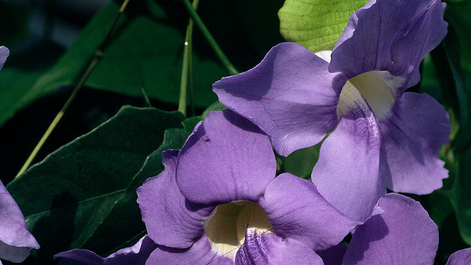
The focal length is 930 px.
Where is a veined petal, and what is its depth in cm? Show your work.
Position in the image: (351, 158)
Edge pixels: (349, 216), (353, 86)
Size in the image = √((353 - 349)² + (216 - 86)²) = 130 px
Physical size ≈ 4.1 cm
Depth = focal length × physical size / size in the image = 930 × 4.1 / 130 = 29.3 cm
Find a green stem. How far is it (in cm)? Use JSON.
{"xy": [208, 36], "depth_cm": 32.7}
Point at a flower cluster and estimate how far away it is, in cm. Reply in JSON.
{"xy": [291, 240], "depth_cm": 28.9}
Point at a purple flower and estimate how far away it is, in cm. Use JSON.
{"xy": [358, 98], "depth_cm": 31.1}
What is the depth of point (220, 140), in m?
0.28
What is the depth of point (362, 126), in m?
0.30
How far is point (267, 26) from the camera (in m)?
0.38
